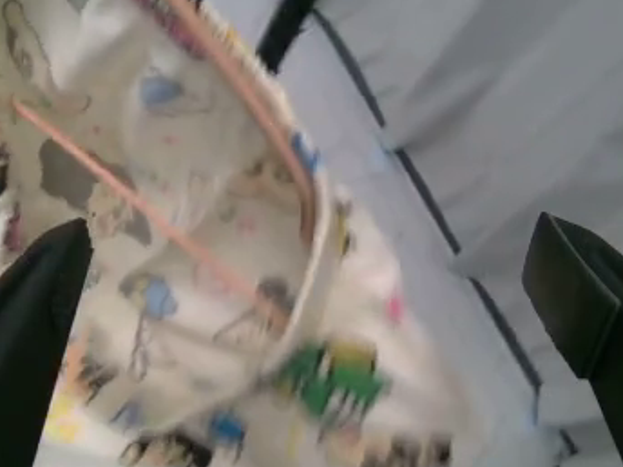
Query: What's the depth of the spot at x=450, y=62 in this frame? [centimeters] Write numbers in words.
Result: One hundred forty-three centimetres.
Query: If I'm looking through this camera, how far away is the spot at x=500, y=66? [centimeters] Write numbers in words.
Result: One hundred thirty-seven centimetres.
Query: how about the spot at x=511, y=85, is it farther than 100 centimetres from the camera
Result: Yes.
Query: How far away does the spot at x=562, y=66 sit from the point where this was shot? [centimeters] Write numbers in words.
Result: One hundred twenty-five centimetres.
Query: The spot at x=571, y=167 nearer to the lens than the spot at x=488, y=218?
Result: Yes.
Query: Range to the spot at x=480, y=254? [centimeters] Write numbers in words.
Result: One hundred forty-four centimetres.
